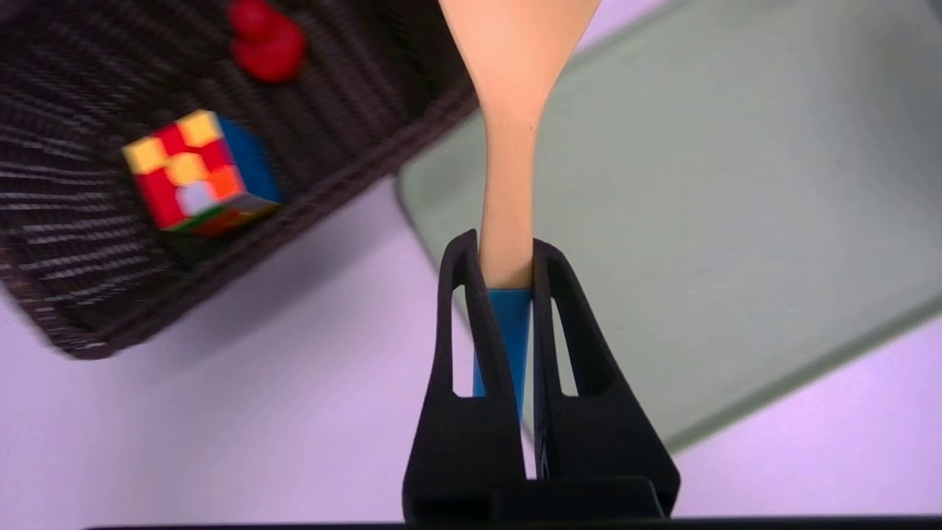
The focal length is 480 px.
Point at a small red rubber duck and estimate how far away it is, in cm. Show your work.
Pixel: (269, 39)
Endpoints: (232, 41), (303, 41)
Size in the image = 303 − 232 = 71 px
Physical size ≈ 4.6 cm
Depth = focal length × physical size ÷ size in the image = 480 × 4.6 ÷ 71 = 31.1 cm
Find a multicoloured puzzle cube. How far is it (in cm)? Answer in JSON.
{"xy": [207, 188], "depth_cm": 28.4}
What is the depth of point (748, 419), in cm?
31.9
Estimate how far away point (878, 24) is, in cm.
32.2
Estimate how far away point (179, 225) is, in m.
0.288
